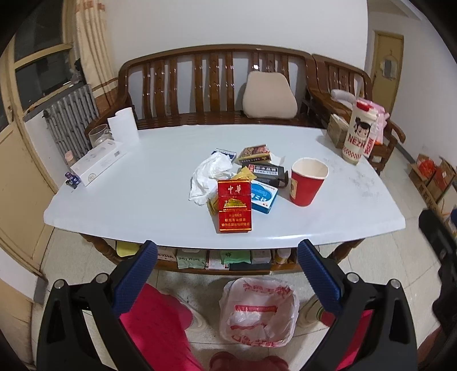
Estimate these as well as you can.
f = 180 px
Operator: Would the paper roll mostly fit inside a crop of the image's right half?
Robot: No.
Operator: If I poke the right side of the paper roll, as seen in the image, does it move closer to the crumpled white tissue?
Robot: No.
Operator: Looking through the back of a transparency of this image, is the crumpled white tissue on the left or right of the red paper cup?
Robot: Right.
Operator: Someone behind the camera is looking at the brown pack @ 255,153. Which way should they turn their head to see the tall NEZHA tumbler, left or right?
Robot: Right.
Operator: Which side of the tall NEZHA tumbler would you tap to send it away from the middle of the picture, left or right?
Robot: Left.
